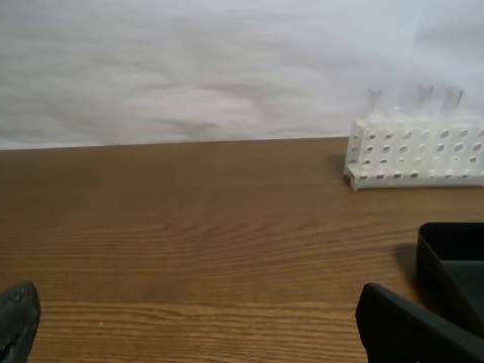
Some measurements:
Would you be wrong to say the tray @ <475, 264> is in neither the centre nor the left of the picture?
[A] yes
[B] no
B
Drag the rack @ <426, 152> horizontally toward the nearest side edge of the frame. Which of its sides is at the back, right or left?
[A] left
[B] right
A
